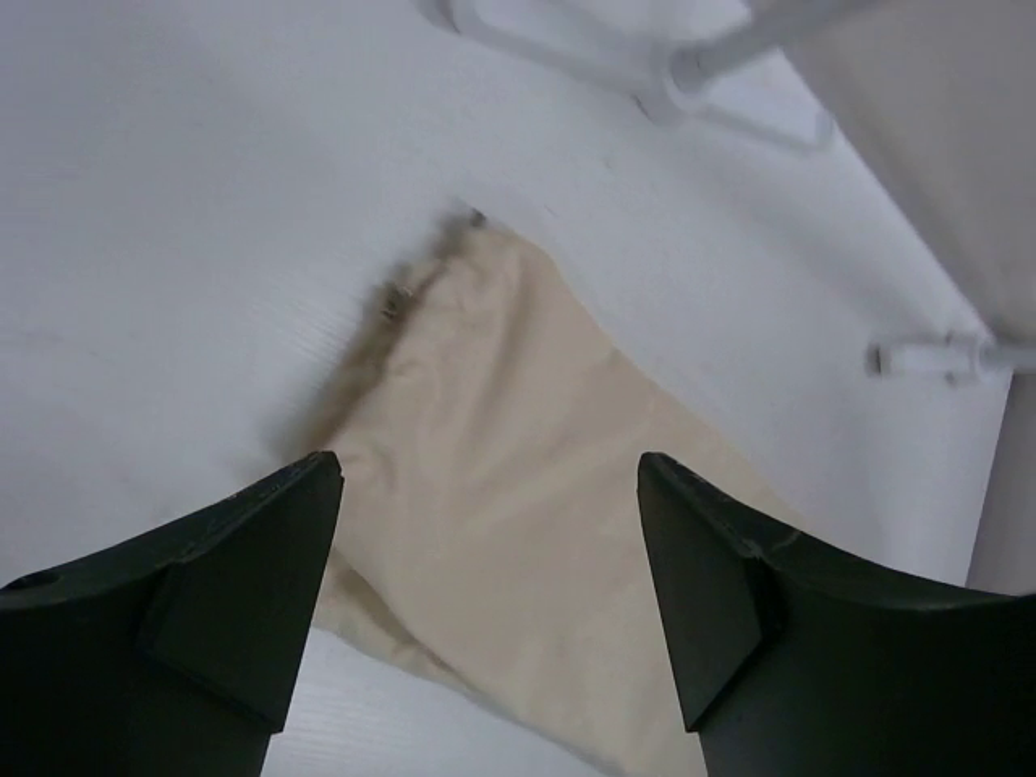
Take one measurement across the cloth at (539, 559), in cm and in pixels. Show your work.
Actual size ≈ 23.9 cm
Endpoints: (474, 694), (633, 366)
Apparent size = √((633 - 474)² + (694 - 366)²) = 365 px
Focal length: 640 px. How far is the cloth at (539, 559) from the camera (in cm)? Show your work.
Distance = focal length × actual size / apparent size = 640 × 23.9 / 365 = 41.9 cm
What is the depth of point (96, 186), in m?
0.282
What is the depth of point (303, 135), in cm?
33.1
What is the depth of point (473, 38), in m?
0.381
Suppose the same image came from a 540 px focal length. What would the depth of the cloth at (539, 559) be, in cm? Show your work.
Distance = focal length × actual size / apparent size = 540 × 23.9 / 365 = 35.4 cm
